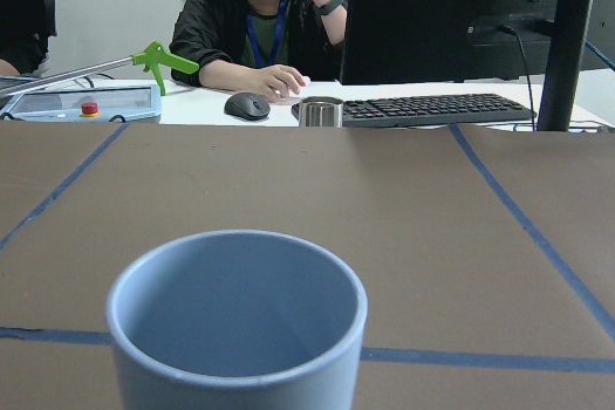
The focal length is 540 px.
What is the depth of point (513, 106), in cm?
104.9
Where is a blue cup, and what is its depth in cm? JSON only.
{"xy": [236, 323], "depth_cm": 20.9}
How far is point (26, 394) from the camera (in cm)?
27.0
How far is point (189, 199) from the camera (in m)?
0.481
